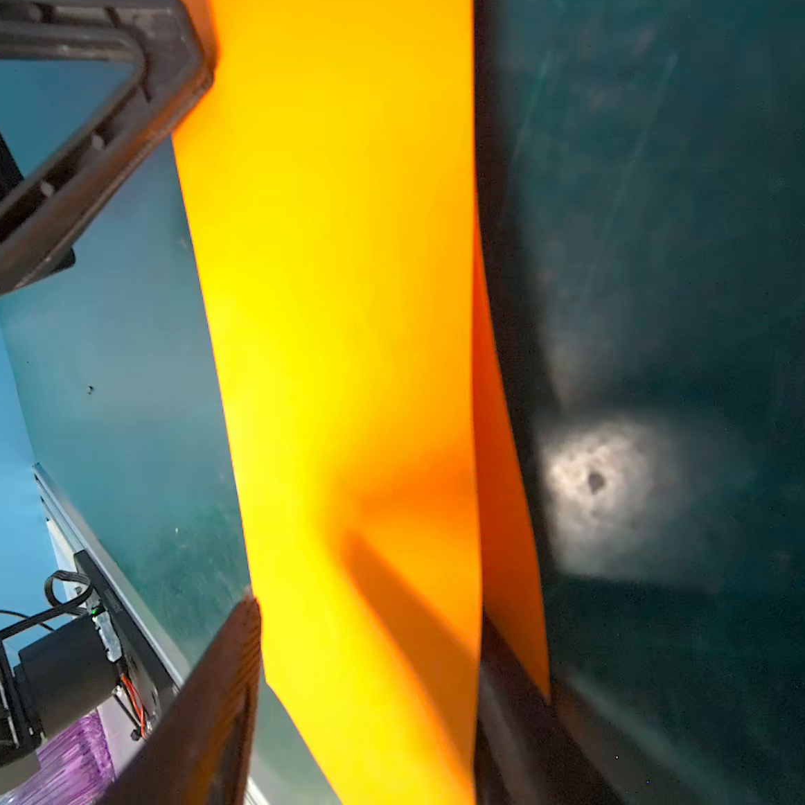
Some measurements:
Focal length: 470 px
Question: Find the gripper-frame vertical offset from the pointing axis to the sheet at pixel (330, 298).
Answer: 54 millimetres up

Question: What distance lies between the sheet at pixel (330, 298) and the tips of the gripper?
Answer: 63 millimetres

